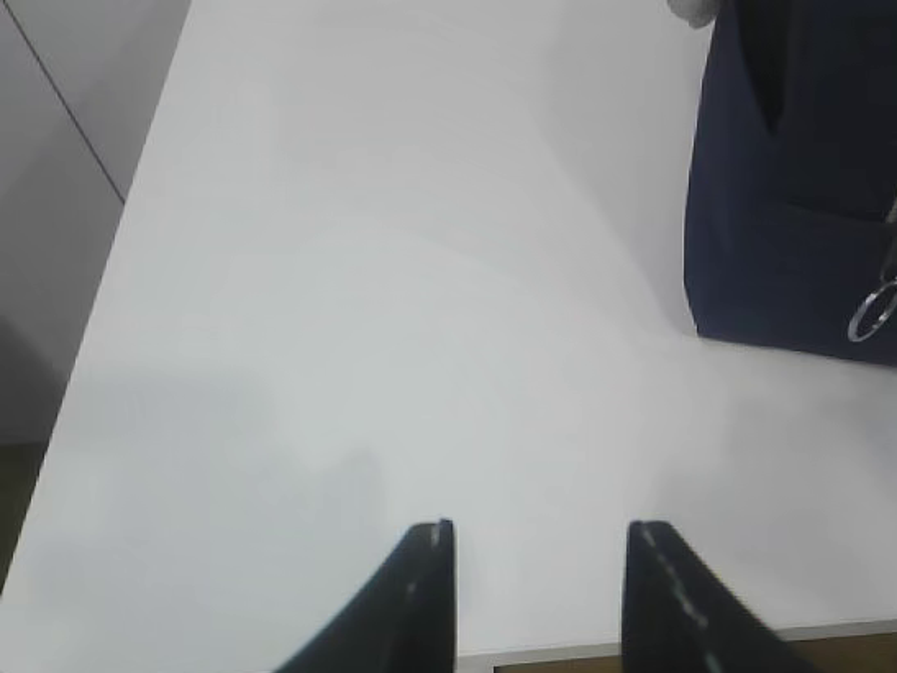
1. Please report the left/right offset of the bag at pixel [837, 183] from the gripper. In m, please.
0.120 metres right
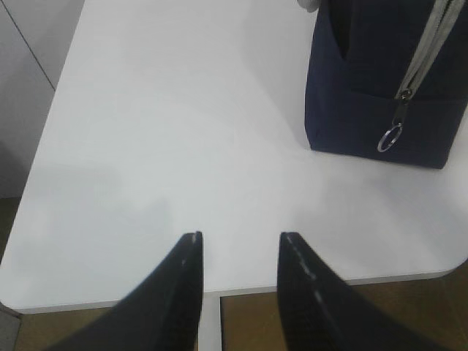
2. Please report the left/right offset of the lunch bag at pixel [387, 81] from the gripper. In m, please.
0.132 metres right
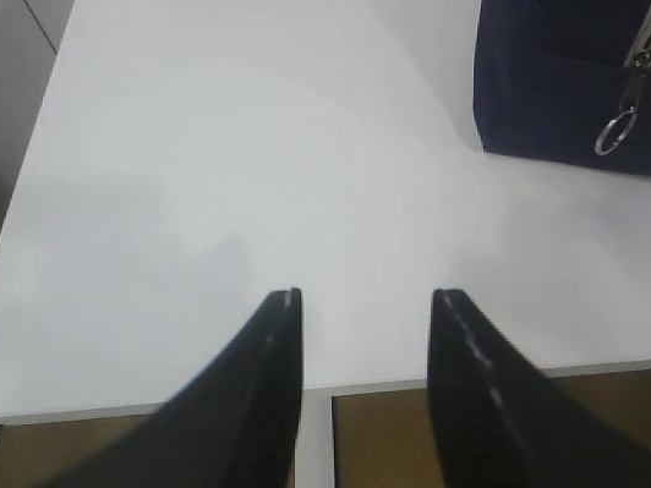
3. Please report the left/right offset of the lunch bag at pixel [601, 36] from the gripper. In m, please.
0.127 metres right
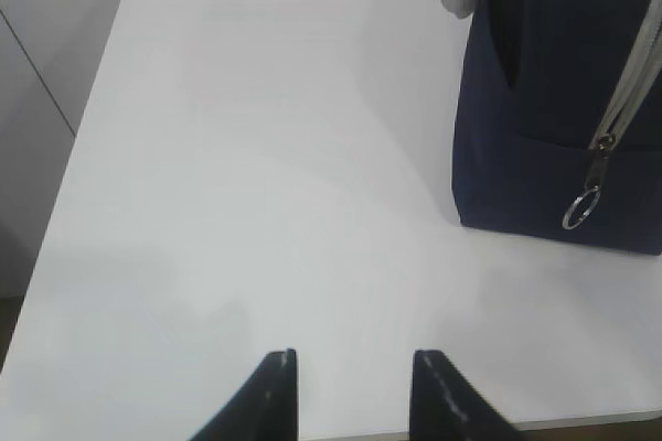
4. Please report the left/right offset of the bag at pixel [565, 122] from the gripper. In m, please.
0.126 metres right
